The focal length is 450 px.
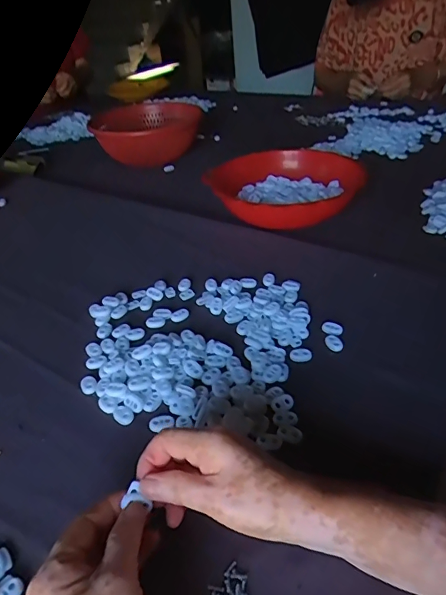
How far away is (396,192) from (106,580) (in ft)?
2.407

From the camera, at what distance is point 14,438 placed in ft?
1.365

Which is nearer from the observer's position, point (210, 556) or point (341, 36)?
point (210, 556)

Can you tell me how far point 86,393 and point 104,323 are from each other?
0.109 metres

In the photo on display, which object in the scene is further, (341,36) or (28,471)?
(341,36)

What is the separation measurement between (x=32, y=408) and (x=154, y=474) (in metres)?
0.193

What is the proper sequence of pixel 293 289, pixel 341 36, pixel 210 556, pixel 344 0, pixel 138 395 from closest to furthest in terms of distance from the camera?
pixel 210 556
pixel 138 395
pixel 293 289
pixel 344 0
pixel 341 36

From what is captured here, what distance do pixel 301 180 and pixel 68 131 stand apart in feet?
2.541

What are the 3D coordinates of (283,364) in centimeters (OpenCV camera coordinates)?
(6.2, 6.8, 46.0)

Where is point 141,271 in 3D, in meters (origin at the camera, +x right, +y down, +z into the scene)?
(-0.114, -0.037, 0.632)

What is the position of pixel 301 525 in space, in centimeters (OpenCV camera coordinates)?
(4.8, 14.1, 28.1)

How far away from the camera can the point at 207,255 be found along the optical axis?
2.141 ft

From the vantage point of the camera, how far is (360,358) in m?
0.472

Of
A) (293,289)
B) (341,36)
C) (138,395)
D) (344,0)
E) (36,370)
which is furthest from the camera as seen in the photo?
(341,36)

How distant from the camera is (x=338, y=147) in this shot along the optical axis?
1.010 meters

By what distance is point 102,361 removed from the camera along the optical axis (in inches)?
18.99

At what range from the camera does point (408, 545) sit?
10.83 inches

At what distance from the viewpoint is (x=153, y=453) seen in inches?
12.62

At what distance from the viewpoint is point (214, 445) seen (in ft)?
0.980

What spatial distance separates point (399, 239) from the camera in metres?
0.651

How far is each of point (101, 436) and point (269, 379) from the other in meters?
0.166

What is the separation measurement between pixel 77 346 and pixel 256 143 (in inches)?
41.14

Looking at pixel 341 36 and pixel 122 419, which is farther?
pixel 341 36
